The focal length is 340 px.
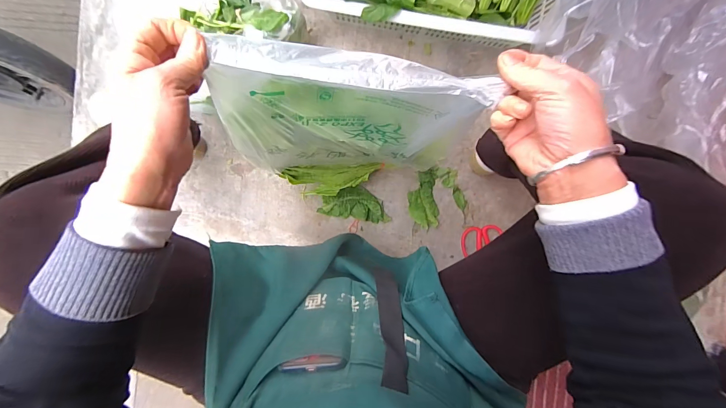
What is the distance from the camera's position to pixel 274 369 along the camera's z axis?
0.370 m

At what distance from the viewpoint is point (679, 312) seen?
27.0cm

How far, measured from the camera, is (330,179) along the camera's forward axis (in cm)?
64.5

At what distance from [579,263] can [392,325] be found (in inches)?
8.50

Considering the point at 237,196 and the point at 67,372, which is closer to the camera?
the point at 67,372

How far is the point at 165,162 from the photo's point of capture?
0.245 meters

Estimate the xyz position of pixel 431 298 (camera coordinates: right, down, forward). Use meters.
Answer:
(0.080, 0.111, 0.397)

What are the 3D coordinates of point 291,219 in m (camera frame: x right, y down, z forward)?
(-0.163, 0.035, 0.758)

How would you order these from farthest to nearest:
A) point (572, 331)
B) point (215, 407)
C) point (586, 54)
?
1. point (586, 54)
2. point (215, 407)
3. point (572, 331)

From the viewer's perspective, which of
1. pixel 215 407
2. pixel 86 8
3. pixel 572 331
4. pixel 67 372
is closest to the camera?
pixel 67 372

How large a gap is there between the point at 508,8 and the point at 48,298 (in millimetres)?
835

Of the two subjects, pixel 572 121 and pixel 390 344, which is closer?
pixel 572 121

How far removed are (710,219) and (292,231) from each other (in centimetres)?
65.8

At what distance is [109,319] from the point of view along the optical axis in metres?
0.256

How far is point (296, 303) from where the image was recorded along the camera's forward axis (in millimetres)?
451

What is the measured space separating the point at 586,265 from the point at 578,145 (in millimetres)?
94

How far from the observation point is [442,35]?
746 millimetres

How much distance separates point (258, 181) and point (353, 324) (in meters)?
0.452

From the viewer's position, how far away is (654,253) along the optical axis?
25.6 cm

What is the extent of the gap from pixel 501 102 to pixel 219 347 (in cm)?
40.8

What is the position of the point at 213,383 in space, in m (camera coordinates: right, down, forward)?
(-0.178, 0.212, 0.391)

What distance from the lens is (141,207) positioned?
0.246 metres

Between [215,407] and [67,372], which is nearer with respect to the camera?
[67,372]
